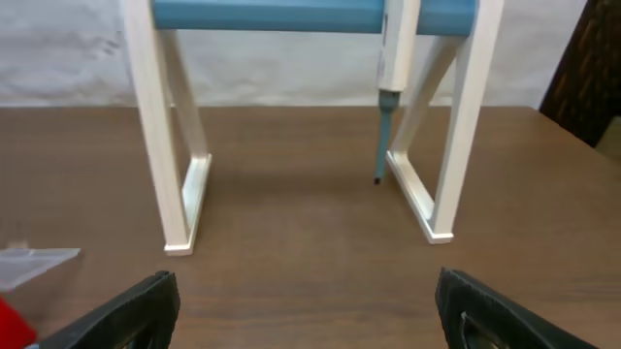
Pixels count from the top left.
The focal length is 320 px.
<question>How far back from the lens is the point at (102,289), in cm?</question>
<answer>around 30 cm</answer>
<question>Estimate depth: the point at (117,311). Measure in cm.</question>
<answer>around 7 cm</answer>
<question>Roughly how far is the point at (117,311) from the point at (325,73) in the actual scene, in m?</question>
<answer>around 0.57 m</answer>
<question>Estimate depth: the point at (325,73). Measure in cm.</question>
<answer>around 58 cm</answer>
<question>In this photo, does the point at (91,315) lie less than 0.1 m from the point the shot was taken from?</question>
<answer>yes</answer>
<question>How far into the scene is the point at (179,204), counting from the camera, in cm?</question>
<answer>around 31 cm</answer>
